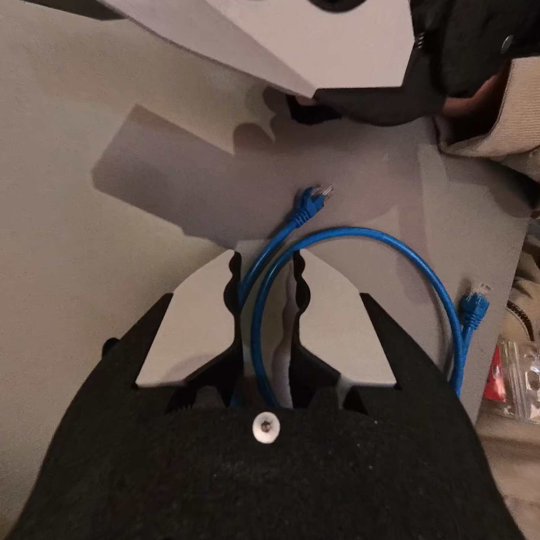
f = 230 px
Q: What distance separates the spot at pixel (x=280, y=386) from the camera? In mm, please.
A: 145
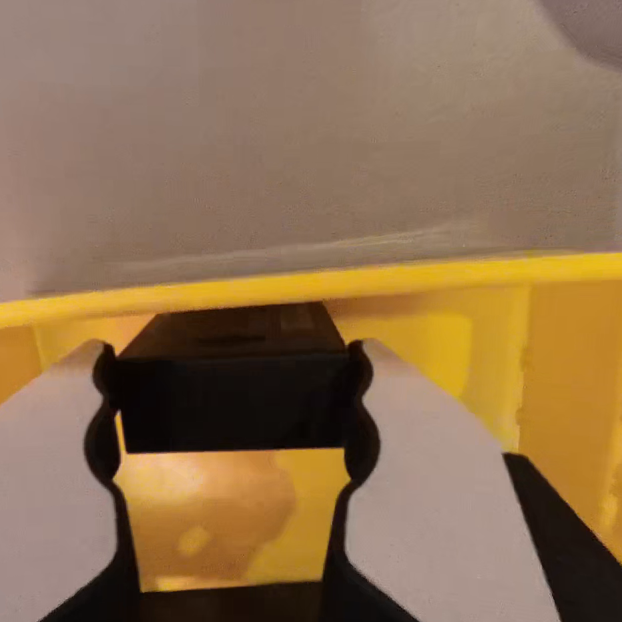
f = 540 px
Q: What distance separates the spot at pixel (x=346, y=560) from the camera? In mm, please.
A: 69
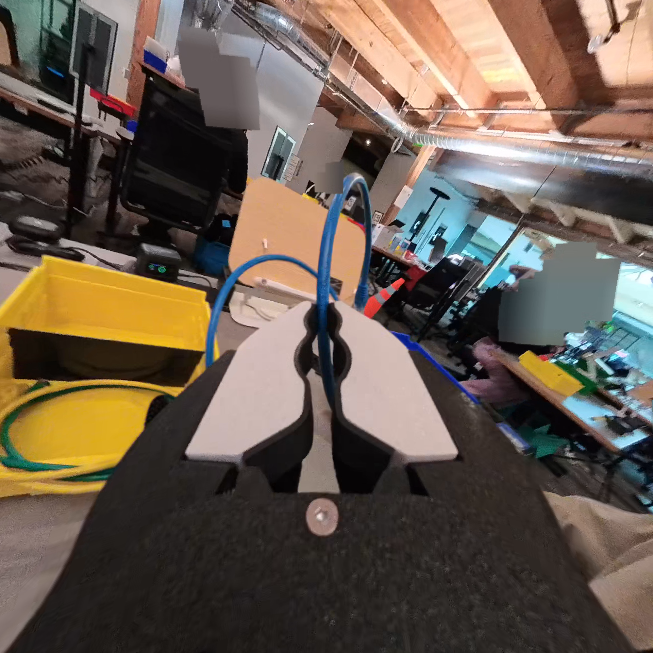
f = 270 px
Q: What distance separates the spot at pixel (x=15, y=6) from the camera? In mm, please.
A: 3280
